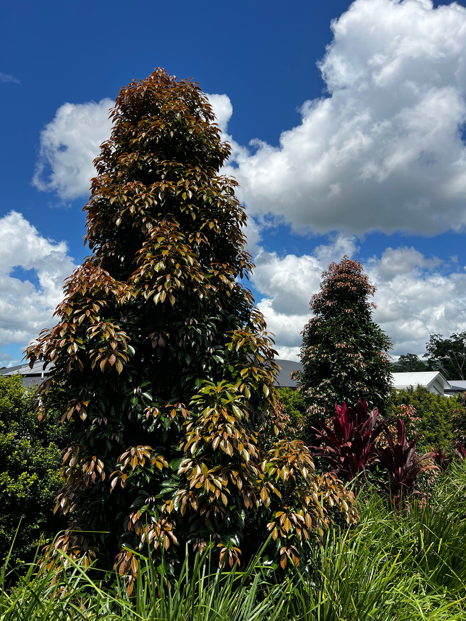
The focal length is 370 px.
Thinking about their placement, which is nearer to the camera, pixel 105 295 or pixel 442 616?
pixel 442 616

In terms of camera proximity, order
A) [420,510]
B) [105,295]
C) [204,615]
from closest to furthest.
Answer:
[204,615]
[105,295]
[420,510]

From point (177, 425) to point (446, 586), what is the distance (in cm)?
250

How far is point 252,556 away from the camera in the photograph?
309cm

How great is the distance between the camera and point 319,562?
3.14 metres

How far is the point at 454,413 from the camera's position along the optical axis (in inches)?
444

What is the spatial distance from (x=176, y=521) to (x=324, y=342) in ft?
23.1

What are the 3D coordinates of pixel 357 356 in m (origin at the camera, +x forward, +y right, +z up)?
(8.60, 2.90, -1.08)

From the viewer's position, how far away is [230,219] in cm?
413

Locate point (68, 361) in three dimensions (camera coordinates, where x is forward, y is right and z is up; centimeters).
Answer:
(309, -138, -43)

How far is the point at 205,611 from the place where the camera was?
2277 mm

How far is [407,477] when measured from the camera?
505cm

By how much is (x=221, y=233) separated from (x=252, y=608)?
3.31 metres

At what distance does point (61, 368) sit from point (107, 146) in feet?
9.11

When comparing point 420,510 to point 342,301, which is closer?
point 420,510

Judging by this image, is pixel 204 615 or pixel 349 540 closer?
pixel 204 615

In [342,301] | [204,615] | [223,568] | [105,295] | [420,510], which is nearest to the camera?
[204,615]

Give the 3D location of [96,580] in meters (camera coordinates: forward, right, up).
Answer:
(2.81, -1.04, -2.05)

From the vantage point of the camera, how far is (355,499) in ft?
14.0

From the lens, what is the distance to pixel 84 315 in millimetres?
3146

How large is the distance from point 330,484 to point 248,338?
5.45 feet

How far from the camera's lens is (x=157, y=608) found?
7.38ft

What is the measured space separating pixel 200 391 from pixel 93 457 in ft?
3.30
